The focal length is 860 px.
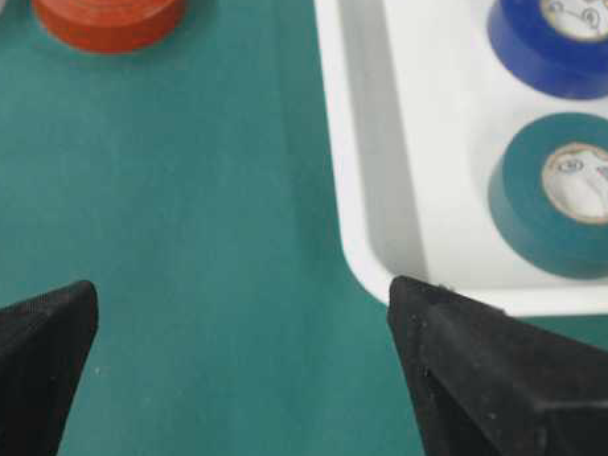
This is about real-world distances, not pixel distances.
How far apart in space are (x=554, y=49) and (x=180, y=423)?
230 millimetres

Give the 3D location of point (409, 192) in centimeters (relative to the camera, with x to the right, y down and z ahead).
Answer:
(4.4, -1.5, 36.9)

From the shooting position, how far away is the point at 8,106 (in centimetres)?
37.1

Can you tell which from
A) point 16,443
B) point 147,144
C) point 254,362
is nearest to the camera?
point 16,443

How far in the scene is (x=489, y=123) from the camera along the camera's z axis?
0.391 m

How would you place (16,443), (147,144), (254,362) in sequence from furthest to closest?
(147,144) → (254,362) → (16,443)

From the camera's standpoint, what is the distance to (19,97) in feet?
1.226

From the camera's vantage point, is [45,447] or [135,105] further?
[135,105]

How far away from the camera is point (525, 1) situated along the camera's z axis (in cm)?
40.1

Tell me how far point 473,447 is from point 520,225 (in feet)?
0.766

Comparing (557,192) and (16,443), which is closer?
(16,443)

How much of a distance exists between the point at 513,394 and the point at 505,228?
26.8 cm

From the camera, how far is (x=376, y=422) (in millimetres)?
320

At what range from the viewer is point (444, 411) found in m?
0.130

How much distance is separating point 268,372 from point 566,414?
24.3cm

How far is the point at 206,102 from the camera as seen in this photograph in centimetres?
38.3

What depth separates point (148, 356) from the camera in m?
0.323

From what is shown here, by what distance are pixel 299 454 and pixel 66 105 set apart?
18.2 centimetres

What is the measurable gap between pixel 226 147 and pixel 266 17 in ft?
0.247

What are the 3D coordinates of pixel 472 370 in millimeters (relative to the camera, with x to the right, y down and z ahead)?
(21, 18, 110)

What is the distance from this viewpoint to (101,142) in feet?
1.205

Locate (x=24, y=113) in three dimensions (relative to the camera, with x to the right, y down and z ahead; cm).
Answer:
(-12.1, -5.0, 37.0)
